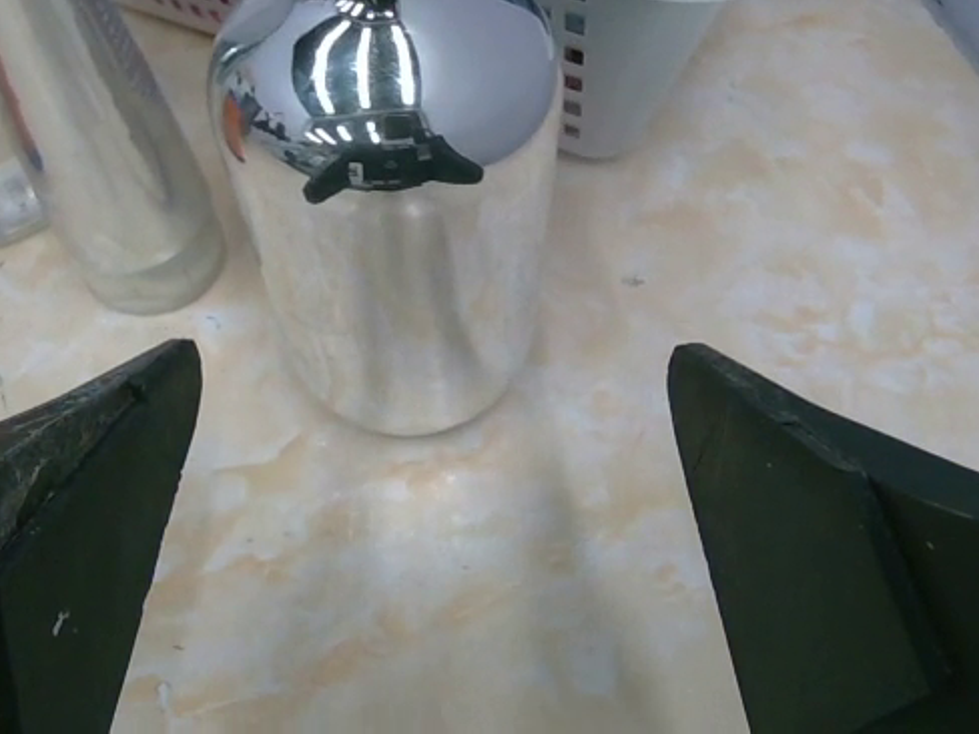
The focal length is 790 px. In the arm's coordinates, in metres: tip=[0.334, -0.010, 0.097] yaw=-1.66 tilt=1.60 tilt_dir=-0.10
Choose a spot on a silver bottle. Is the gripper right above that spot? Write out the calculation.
Silver bottle: pixel (392, 193)
Spot straight below the gripper: (444, 539)
Gap right in the image ~ -0.007 m
Gap up in the image ~ 0.023 m
Image right, in the arm's axes = (cos(yaw), sin(yaw)) = (cos(-1.66), sin(-1.66)) = (-0.089, -0.996)
Image up, in the arm's axes = (-sin(yaw), cos(yaw)) = (0.996, -0.089)
Move = gap right * image right + gap up * image up = -0.007 * (-0.089, -0.996) + 0.023 * (0.996, -0.089) = (0.024, 0.005) m
New position = tip + move = (0.334, -0.010) + (0.024, 0.005) = (0.358, -0.005) m
Distance to move = sqrt(0.024**2 + 0.005**2) = 0.025 m
Lined up (within 0.02 m)? 0.025 >= 0.02, so no
